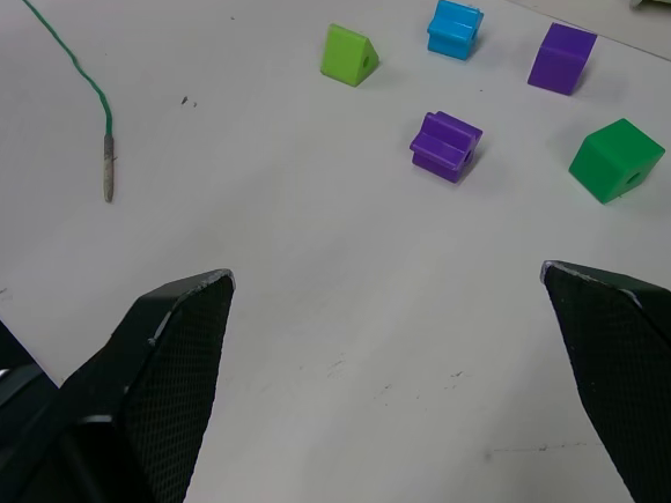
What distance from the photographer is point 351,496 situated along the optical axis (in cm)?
17.7

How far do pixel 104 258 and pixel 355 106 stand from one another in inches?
6.90

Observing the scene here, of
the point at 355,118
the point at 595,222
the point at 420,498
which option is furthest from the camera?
the point at 355,118

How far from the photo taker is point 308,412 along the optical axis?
195mm

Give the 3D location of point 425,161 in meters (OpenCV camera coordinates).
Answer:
(0.051, -0.051, 0.252)

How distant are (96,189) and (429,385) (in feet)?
0.73

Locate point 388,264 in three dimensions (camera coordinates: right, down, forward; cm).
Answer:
(2.7, 0.7, 22.9)

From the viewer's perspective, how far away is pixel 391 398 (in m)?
0.20

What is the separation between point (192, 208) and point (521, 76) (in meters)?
0.23

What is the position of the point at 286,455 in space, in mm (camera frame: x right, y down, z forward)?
(-20, 84, 186)

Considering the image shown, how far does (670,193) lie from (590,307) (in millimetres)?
210

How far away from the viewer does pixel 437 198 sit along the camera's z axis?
9.74 inches

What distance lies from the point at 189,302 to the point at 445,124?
0.650ft

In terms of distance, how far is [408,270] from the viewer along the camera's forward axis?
227 millimetres

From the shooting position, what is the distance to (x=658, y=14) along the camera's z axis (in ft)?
1.05

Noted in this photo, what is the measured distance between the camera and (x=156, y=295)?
7.7 centimetres

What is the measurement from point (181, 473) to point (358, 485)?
0.13m

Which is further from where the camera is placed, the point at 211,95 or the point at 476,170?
the point at 211,95

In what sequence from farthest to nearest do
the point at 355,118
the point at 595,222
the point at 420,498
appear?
the point at 355,118, the point at 595,222, the point at 420,498

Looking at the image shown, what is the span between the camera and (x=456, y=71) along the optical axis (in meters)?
0.30

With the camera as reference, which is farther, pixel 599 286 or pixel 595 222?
pixel 595 222

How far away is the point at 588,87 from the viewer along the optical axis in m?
0.28

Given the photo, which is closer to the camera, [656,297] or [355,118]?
[656,297]
